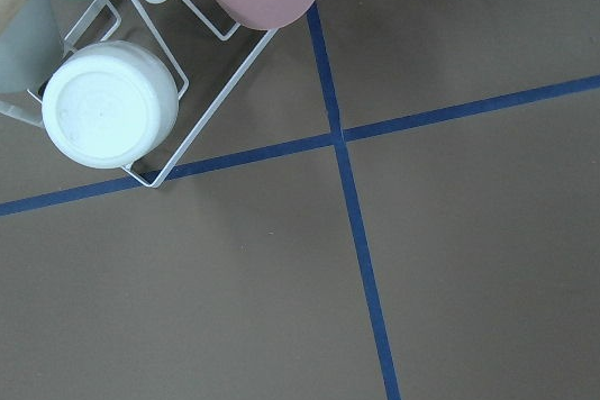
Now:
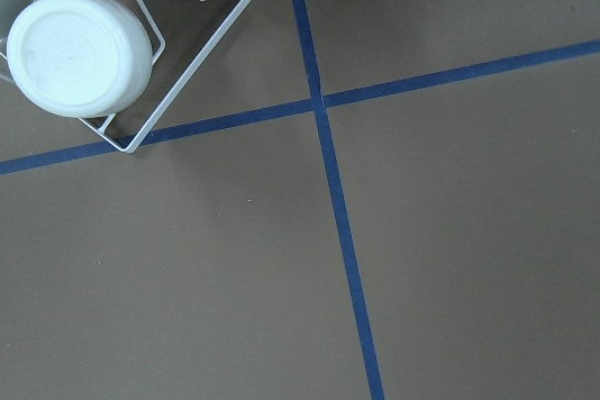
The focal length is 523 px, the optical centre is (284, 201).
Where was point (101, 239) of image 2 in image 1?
[128, 272]
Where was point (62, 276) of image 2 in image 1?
[90, 308]
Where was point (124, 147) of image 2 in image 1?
[149, 183]
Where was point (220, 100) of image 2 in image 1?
[242, 135]
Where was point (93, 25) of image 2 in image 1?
[123, 83]
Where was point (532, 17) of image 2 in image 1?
[549, 50]
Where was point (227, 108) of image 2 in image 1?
[249, 143]
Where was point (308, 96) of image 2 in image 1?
[327, 130]
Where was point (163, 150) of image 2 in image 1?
[187, 184]
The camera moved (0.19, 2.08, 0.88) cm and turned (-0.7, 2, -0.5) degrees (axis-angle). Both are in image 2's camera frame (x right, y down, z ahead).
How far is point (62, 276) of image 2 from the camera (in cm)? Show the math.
Same point in image 1: (90, 308)
Lens distortion: small
Without the rotation = (90, 308) rotated by (0.7, -2, 0.5) degrees = (69, 301)
Parallax in y = 301 - 276 = 25 px
Pixels from centre = 301 - 201 = 100 px
Depth = (focal length * move down - pixels from centre * move ahead) / parallax = (523 * 2.08 - 100 * 0.88) / 25 = (1087.84 - 88) / 25 = 999.84 / 25 = 40.0 cm
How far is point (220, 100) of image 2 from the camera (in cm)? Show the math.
Same point in image 1: (242, 135)
Lens distortion: small
Without the rotation = (242, 135) rotated by (0.7, -2, 0.5) degrees = (224, 128)
Parallax in y = 128 - 100 = 28 px
Pixels from centre = 128 - 201 = -73 px
Depth = (focal length * move down - pixels from centre * move ahead) / parallax = (523 * 2.08 - (-73) * 0.88) / 28 = (1087.84 - (-64.24)) / 28 = 1152.08 / 28 = 41.1 cm
